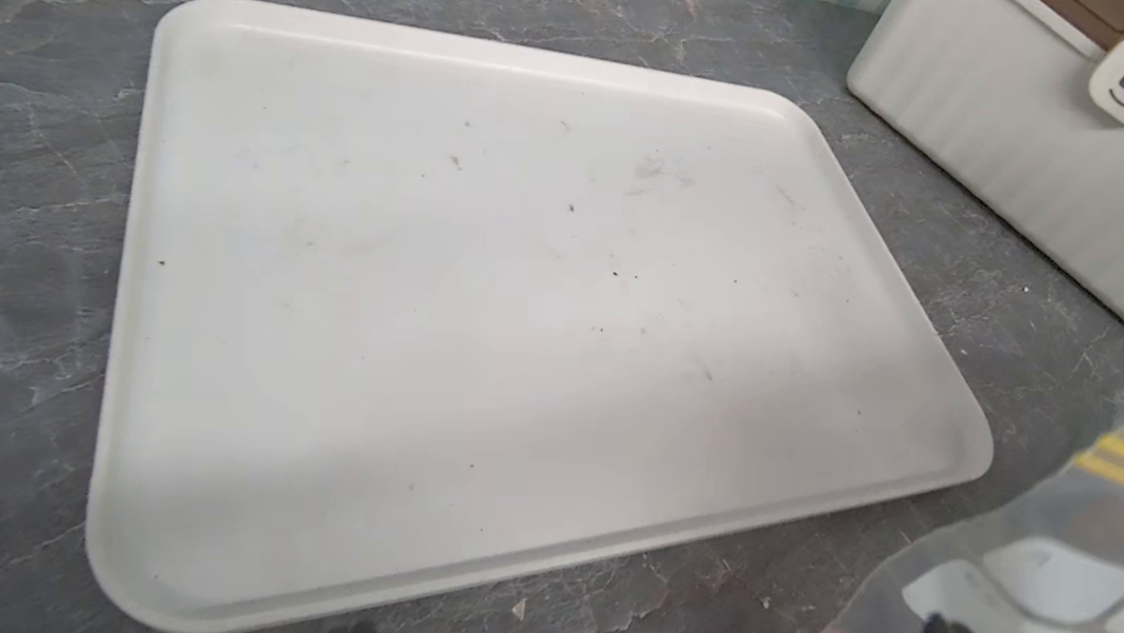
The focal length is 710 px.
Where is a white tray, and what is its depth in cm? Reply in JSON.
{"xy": [521, 317], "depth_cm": 30.5}
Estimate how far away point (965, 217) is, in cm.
52.9
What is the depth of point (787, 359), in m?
0.356
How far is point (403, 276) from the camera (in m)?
0.294
